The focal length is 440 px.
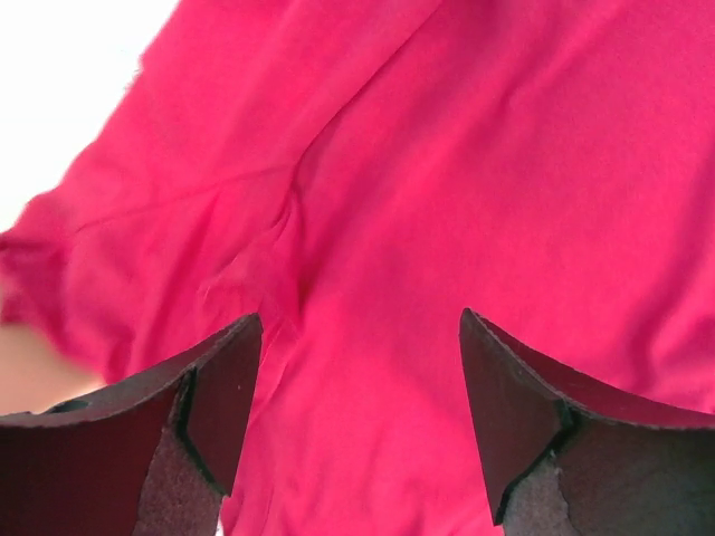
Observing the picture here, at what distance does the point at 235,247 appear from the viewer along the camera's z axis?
218mm

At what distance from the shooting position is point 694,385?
0.187 meters

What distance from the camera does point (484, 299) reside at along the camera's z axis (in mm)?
201

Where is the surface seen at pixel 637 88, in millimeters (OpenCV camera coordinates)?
(107, -71, 169)

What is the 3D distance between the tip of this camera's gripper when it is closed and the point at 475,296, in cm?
7.4

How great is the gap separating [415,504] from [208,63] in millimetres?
243

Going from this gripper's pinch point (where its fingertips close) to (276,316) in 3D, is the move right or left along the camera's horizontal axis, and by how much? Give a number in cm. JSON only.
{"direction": "left", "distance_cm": 4.3}

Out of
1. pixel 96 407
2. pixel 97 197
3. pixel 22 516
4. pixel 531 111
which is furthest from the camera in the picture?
pixel 97 197

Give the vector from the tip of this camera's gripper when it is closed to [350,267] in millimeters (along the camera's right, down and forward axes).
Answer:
(-5, -20, 61)

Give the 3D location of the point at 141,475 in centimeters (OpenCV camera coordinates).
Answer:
(-3.5, 3.3, 6.9)

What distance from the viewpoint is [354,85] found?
188 mm

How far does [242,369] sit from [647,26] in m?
0.190

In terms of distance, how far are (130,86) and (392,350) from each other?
0.195 meters

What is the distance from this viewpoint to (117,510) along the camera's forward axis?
0.066m

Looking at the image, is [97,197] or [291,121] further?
[97,197]

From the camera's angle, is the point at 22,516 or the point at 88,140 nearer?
the point at 22,516

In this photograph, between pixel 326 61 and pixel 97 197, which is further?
pixel 97 197

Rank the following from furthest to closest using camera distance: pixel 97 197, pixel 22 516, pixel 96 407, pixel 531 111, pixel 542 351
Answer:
pixel 97 197 > pixel 542 351 > pixel 531 111 > pixel 96 407 > pixel 22 516

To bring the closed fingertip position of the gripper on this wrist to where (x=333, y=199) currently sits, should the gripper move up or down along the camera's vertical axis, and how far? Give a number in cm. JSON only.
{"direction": "up", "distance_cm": 5.1}

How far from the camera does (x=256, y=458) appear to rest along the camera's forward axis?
9.86 inches

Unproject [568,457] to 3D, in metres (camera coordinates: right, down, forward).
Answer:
(0.033, 0.031, 0.071)

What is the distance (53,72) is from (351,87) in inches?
6.96

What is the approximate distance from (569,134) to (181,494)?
0.181m

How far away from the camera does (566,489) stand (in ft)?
0.232

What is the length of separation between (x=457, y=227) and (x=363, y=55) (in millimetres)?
83

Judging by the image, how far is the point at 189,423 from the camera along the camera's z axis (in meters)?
0.087

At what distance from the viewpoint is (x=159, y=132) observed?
21.6 centimetres
